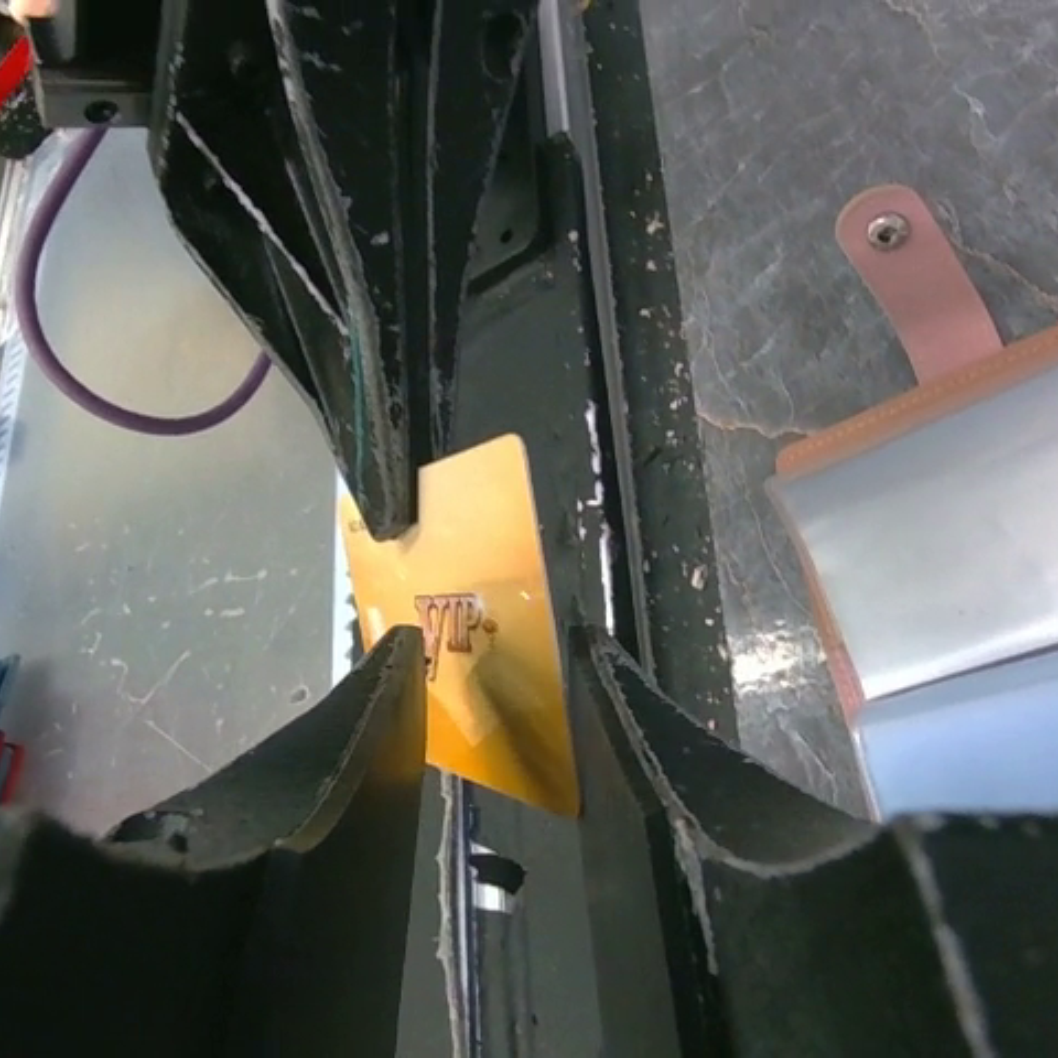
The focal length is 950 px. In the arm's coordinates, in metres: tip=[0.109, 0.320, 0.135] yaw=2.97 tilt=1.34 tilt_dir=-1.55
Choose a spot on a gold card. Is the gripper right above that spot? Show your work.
Gold card: pixel (452, 583)
Spot straight below the gripper: (497, 641)
Offset right in the image ≈ -0.006 m
Offset up in the image ≈ 0.010 m
Image right, in the arm's axes = (cos(yaw), sin(yaw)) = (cos(2.97), sin(2.97)) = (-0.985, 0.171)
Image up, in the arm's axes = (-sin(yaw), cos(yaw)) = (-0.171, -0.985)
Move = offset right × image right + offset up × image up = -0.006 × (-0.985, 0.171) + 0.010 × (-0.171, -0.985) = (0.004, -0.011) m
Target = tip + move = (0.109, 0.320) + (0.004, -0.011) = (0.113, 0.309) m
Distance to move = √(0.004² + (-0.011)²) = 0.012 m
Lined up (within 0.02 m)? 0.012 < 0.02, so yes
